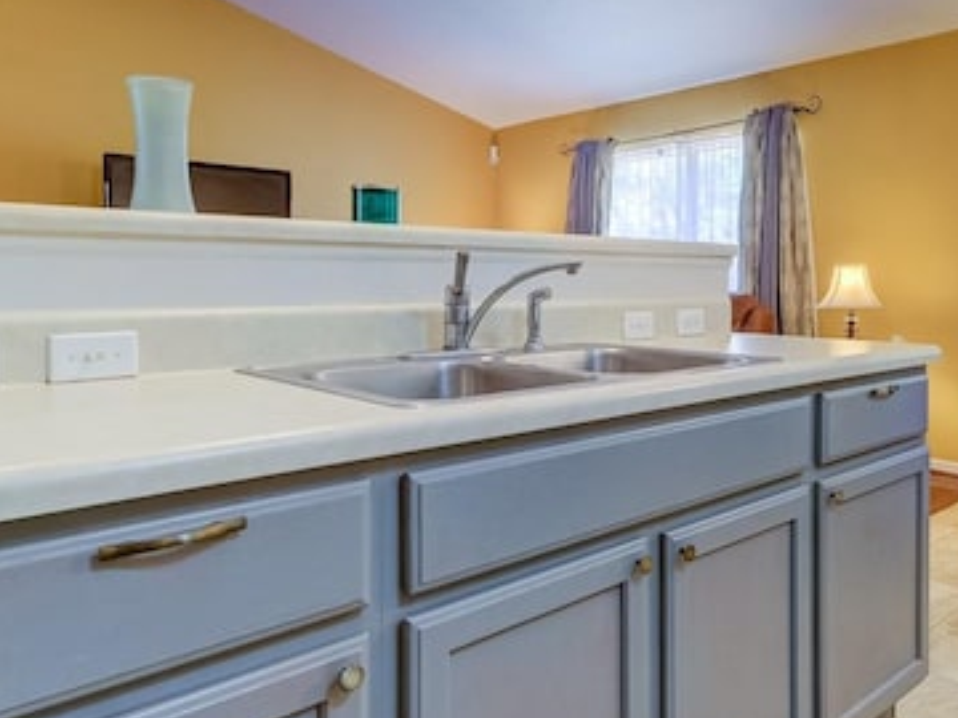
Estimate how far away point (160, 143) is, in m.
1.48
